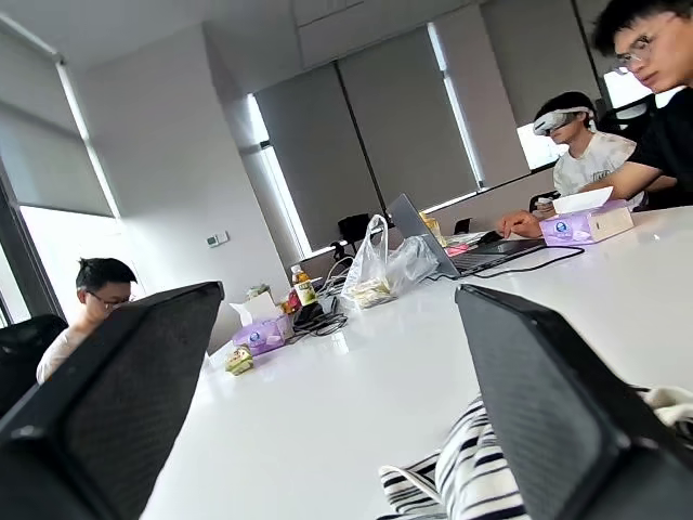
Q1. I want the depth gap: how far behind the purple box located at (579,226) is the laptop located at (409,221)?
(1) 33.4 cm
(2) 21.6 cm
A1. 2

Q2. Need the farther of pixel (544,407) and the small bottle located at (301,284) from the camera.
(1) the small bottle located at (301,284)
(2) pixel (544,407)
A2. 1

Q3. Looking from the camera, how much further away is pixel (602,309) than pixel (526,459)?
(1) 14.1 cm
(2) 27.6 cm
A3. 2

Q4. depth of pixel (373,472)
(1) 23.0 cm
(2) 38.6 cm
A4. 1

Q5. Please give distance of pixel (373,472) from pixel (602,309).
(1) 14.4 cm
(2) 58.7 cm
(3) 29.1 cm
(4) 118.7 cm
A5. 3

